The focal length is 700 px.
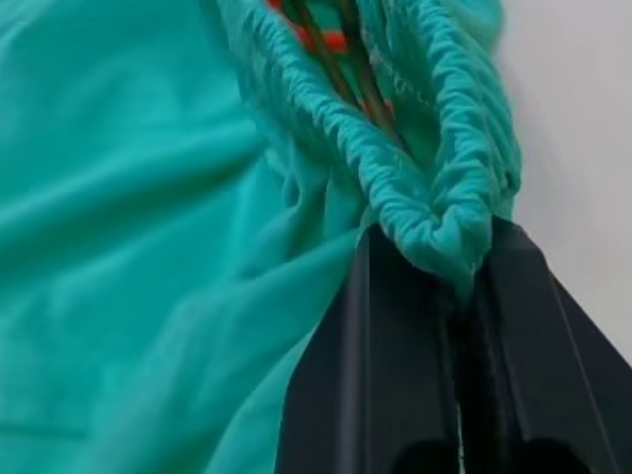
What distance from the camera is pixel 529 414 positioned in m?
0.062

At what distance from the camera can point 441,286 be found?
0.239ft

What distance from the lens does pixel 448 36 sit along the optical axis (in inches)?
3.60

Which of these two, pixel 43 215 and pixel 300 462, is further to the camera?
pixel 43 215

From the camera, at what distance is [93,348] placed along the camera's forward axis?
180 millimetres

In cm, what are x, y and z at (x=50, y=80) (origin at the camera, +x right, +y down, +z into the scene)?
(-8.2, -4.8, 21.7)

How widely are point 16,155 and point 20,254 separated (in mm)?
33

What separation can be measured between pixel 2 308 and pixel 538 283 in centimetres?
16.0

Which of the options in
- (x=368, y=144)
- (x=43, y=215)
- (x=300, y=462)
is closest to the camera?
(x=300, y=462)

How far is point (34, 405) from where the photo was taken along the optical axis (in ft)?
0.569

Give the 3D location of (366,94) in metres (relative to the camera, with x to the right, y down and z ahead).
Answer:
(0.009, -0.025, 0.123)

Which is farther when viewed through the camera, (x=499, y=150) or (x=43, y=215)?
(x=43, y=215)

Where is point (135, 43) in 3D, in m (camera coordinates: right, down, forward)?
(-0.058, -0.062, 0.223)

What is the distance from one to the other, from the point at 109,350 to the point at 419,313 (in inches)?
5.01

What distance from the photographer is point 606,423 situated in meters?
0.062

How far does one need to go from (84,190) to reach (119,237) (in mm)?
16

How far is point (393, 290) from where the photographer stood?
2.81 inches

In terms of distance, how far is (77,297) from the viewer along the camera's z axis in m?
0.189

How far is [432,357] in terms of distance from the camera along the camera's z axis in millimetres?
66

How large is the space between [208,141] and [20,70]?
6.6 centimetres

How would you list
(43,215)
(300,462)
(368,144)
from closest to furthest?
1. (300,462)
2. (368,144)
3. (43,215)

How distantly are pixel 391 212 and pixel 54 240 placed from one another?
0.470 feet
